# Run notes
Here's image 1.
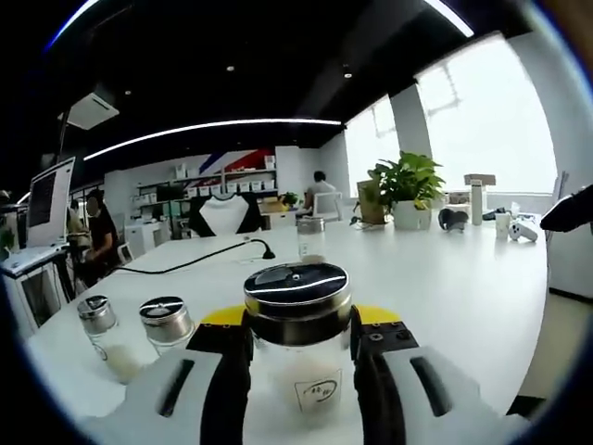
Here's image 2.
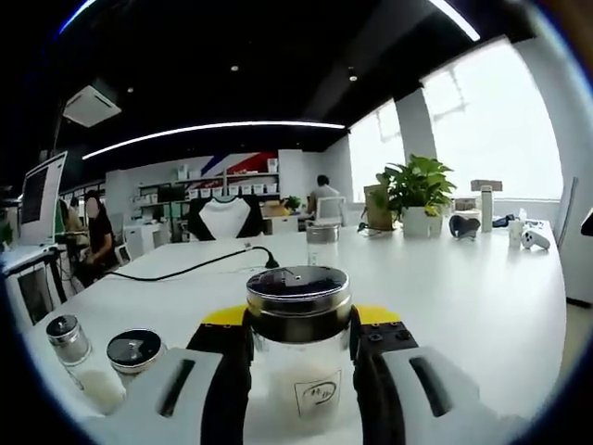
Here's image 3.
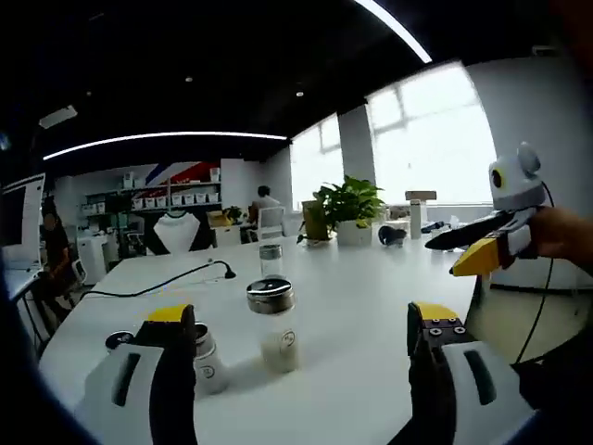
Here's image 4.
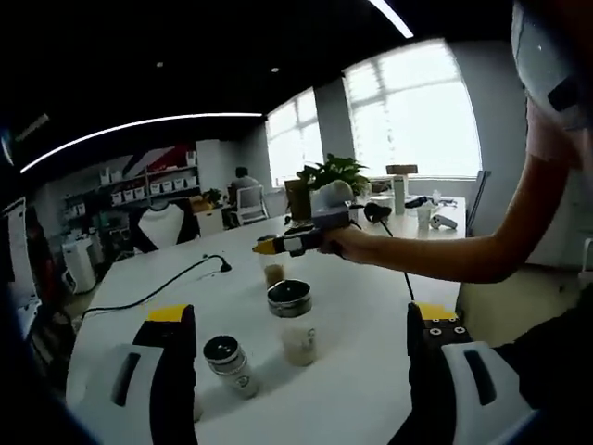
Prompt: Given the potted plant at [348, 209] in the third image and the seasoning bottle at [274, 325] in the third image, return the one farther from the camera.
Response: potted plant

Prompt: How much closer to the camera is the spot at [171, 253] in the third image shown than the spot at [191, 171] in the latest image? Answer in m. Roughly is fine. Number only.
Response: 3.3

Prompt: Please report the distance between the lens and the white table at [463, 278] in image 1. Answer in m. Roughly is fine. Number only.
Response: 0.3

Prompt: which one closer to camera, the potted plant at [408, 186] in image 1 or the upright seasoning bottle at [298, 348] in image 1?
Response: upright seasoning bottle

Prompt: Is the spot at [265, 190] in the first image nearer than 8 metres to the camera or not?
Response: yes

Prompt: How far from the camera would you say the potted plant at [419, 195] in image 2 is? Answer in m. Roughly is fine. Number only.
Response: 0.7

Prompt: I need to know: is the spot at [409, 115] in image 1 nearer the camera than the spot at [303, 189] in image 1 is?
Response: yes

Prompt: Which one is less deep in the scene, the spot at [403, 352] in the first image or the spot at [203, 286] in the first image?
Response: spot at [403, 352] in the first image

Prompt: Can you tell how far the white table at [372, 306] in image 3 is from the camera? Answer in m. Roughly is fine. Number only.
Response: 0.4

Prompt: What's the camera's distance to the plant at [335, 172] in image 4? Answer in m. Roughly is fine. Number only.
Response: 1.0

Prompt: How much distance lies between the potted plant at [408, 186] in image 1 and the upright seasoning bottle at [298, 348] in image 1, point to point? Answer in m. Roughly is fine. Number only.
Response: 0.9

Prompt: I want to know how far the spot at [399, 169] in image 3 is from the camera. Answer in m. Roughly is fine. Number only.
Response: 2.3

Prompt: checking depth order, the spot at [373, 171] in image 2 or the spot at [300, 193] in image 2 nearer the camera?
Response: spot at [373, 171] in image 2

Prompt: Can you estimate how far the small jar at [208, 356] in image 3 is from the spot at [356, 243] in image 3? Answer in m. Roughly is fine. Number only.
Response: 0.9

